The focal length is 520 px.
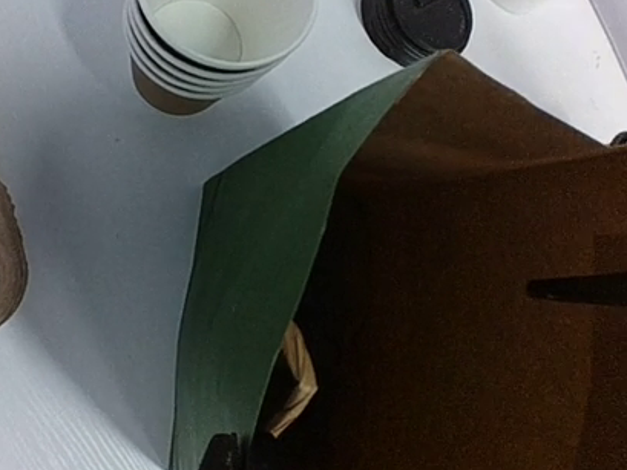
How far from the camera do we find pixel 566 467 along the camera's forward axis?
17.7 centimetres

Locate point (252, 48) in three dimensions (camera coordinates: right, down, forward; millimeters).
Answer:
(-34, -108, 287)

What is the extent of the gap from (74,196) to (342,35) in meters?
0.243

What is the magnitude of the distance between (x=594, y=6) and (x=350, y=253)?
0.514 m

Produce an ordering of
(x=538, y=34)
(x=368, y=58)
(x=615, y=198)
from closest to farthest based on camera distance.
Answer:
(x=615, y=198) → (x=368, y=58) → (x=538, y=34)

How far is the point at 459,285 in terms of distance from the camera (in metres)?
0.249

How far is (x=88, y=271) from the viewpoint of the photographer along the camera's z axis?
0.316 m

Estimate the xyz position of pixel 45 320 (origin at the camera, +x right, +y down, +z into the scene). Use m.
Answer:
(-0.171, 0.059, 0.303)

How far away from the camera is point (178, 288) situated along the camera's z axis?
0.339m

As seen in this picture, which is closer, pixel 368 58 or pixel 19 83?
pixel 19 83

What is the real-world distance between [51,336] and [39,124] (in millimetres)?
141

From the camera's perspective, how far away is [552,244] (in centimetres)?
20.0

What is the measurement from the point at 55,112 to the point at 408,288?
0.822 ft

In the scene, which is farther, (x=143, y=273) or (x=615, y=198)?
(x=143, y=273)

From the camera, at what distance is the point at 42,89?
12.08 inches

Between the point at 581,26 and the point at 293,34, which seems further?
the point at 581,26

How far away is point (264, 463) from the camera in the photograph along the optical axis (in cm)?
8.2

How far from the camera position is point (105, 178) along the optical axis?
323 millimetres

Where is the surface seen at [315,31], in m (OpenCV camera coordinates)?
(0.004, -0.160, 0.391)

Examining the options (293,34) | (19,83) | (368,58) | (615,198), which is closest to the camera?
(615,198)

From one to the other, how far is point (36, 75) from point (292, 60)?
0.190m

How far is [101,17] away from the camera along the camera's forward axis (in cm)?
32.4

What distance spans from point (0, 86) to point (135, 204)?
12.6cm
